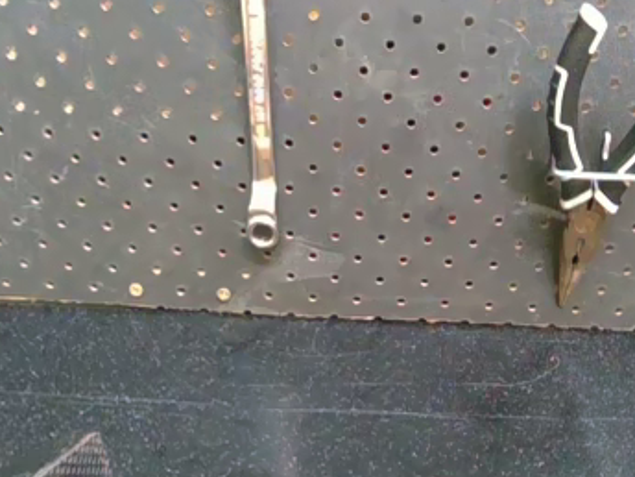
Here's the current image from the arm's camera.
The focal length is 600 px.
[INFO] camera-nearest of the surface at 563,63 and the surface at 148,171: the surface at 563,63
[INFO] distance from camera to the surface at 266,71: 12.4 in
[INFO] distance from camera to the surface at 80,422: 11.8 in
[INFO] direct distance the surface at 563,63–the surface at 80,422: 11.0 in
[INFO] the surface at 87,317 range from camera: 14.5 in
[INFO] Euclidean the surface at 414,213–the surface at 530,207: 2.5 in
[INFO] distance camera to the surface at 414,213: 13.1 in
